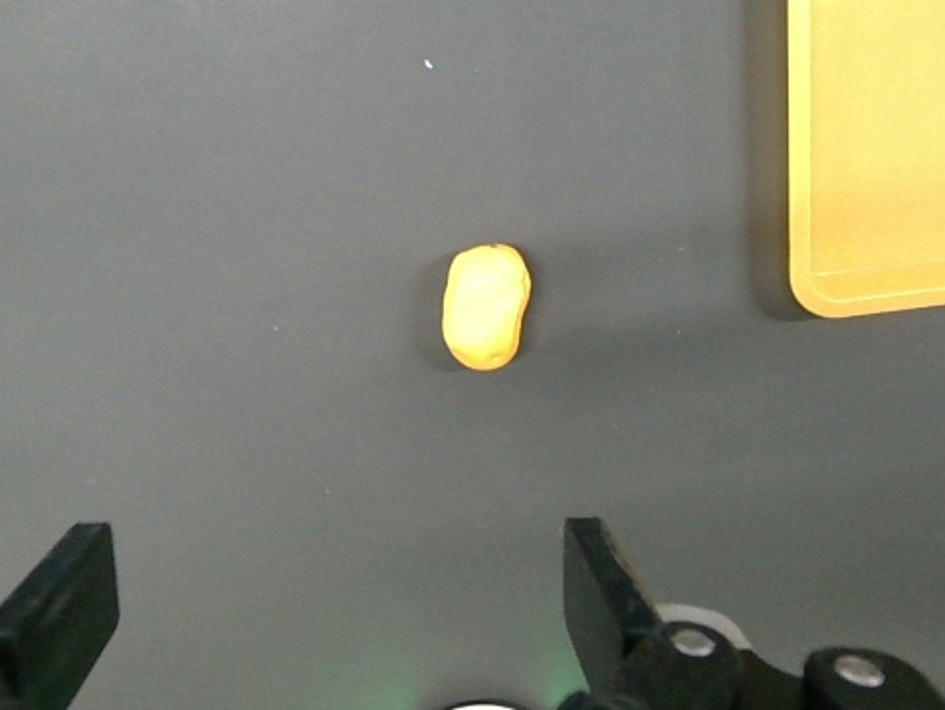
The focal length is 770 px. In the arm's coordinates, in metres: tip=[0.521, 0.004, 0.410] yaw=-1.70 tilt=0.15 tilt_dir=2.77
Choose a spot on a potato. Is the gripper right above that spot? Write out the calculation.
Potato: at (484, 308)
Where the gripper would land: (396, 231)
Gap right in the picture ≈ 0.062 m
Gap up in the picture ≈ -0.047 m
Picture right, in the arm's axes = (cos(yaw), sin(yaw)) = (cos(-1.70), sin(-1.70)) = (-0.129, -0.992)
Picture up, in the arm's axes = (-sin(yaw), cos(yaw)) = (0.992, -0.129)
Move = gap right × picture right + gap up × picture up = 0.062 × (-0.129, -0.992) + (-0.047) × (0.992, -0.129) = (-0.055, -0.055) m
Goal = tip + move = (0.521, 0.004) + (-0.055, -0.055) = (0.466, -0.051) m
Distance to move = √((-0.055)² + (-0.055)²) = 0.078 m
Lined up (within 0.02 m)? 0.078 ≥ 0.02, so no
